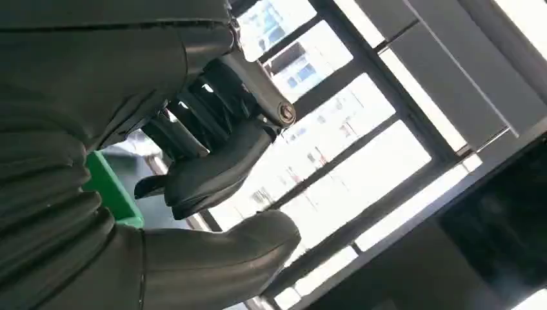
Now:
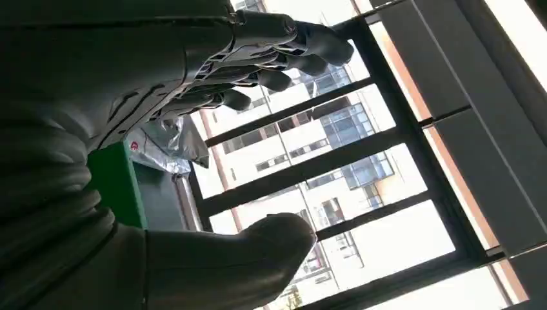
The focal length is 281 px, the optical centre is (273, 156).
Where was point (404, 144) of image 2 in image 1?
[364, 74]
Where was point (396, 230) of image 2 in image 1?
[375, 157]
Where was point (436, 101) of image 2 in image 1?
[386, 22]
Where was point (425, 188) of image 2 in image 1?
[393, 111]
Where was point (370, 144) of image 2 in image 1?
[333, 83]
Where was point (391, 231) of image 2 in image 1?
[371, 159]
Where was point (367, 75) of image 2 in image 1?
[315, 14]
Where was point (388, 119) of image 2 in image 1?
[344, 52]
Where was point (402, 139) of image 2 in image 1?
[361, 69]
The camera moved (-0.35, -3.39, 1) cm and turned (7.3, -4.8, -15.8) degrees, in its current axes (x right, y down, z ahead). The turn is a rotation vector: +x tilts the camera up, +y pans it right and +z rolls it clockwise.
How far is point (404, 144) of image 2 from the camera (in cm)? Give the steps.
Same point in image 1: (364, 74)
Lens distortion: small
Without the rotation = (364, 74) rotated by (-7.3, 4.8, 15.8) degrees = (403, 140)
Parallax in y = 140 - 144 = -4 px, too small to triangulate
Depth ≈ 208.9 cm
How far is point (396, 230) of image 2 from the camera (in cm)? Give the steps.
Same point in image 1: (375, 157)
Lens distortion: small
Without the rotation = (375, 157) rotated by (-7.3, 4.8, 15.8) degrees = (395, 226)
Parallax in y = 226 - 230 = -4 px, too small to triangulate
Depth ≈ 198.5 cm
